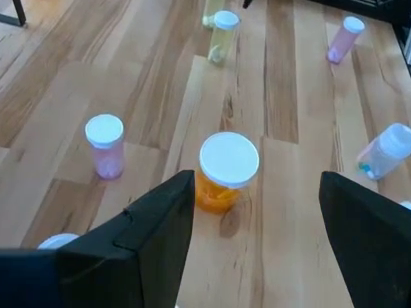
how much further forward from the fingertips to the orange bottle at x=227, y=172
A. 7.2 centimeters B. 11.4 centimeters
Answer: B
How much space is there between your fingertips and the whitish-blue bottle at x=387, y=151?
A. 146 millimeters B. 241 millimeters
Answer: B
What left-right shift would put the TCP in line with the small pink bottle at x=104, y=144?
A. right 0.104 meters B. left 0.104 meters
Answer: B
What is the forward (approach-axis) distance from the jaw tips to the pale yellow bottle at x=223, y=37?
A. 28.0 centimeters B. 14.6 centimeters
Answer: A
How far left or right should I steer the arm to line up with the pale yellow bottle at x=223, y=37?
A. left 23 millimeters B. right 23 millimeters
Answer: A
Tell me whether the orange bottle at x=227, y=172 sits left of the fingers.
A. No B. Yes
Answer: B
